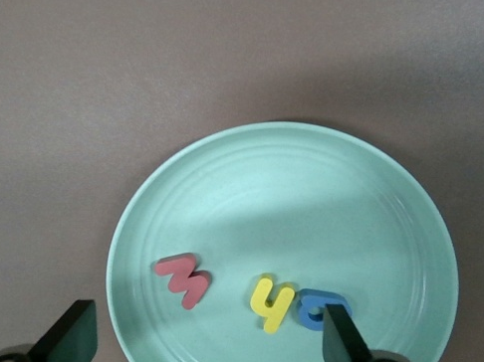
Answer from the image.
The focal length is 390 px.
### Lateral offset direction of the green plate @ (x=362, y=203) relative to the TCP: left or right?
Right

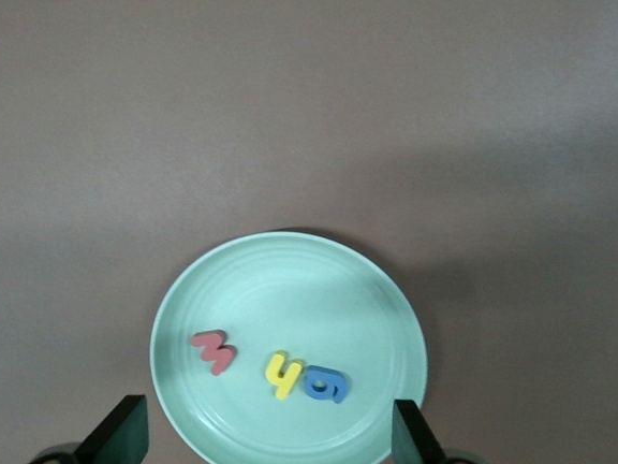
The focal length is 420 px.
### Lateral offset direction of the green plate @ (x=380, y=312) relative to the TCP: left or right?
Right

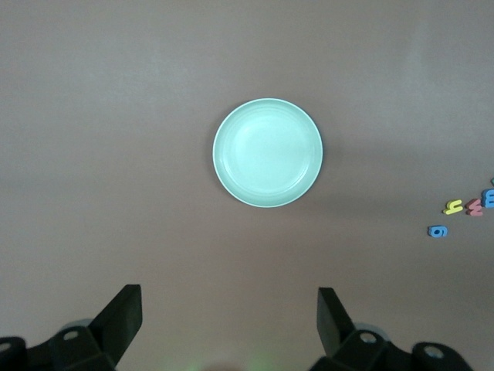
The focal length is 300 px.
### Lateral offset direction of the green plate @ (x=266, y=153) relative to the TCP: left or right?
Right

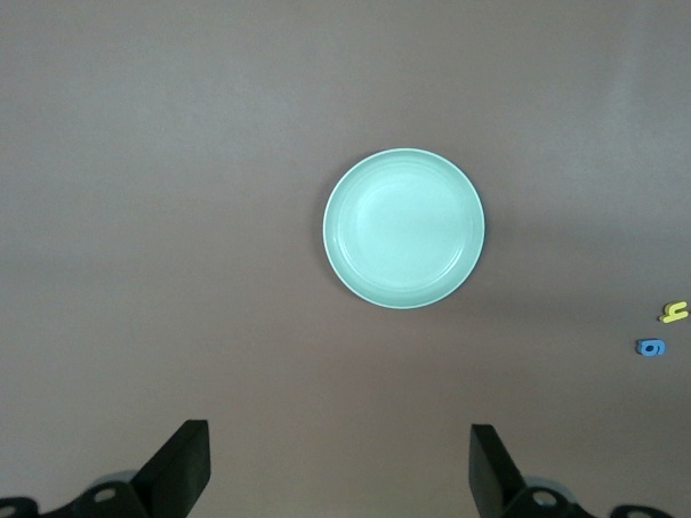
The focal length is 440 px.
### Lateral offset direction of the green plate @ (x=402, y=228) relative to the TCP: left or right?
Right

